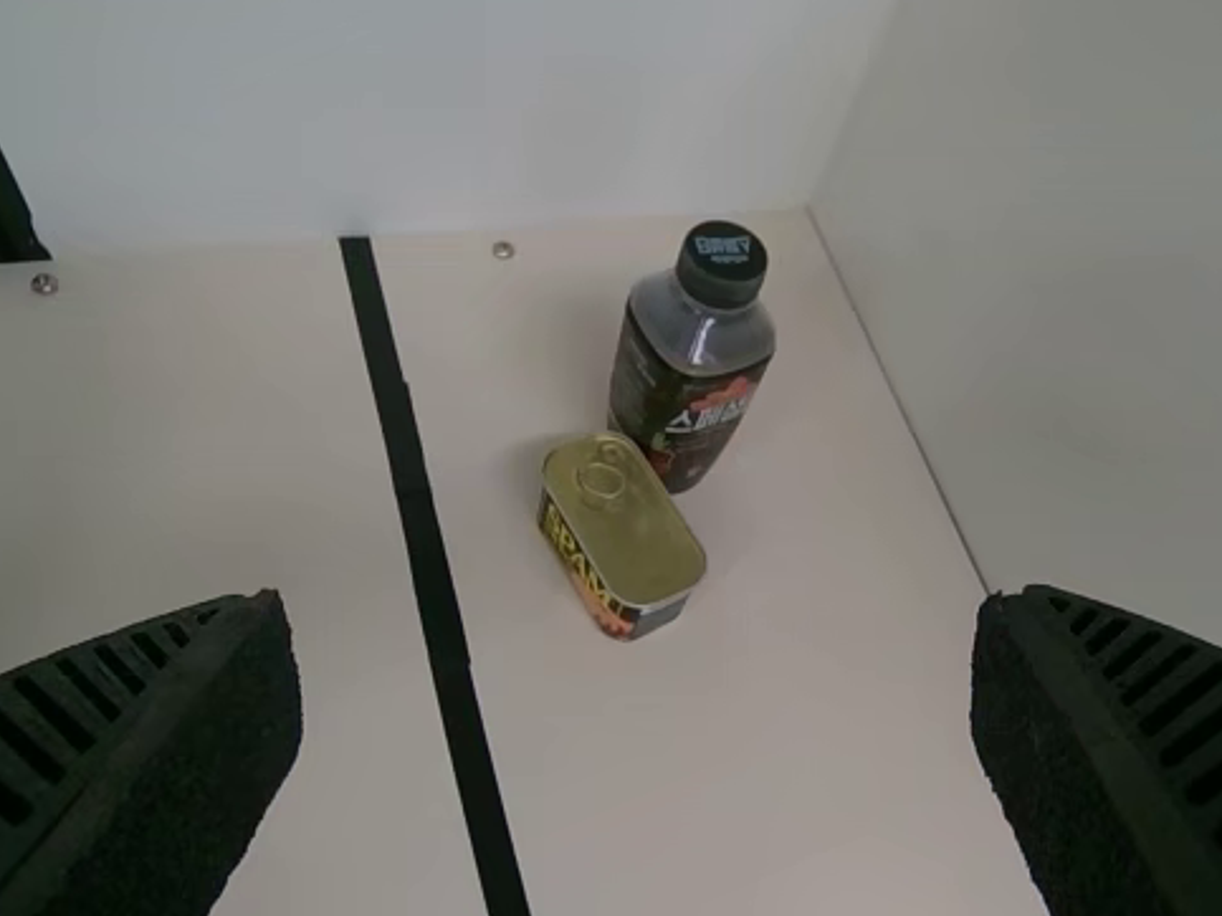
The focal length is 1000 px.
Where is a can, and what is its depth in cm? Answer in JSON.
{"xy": [623, 542], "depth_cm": 49.9}
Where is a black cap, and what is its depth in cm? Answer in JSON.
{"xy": [724, 256], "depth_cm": 44.4}
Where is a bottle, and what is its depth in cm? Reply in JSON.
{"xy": [697, 332], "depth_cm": 46.2}
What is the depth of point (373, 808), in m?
0.454
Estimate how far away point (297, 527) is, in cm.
51.2
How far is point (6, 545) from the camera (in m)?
0.473
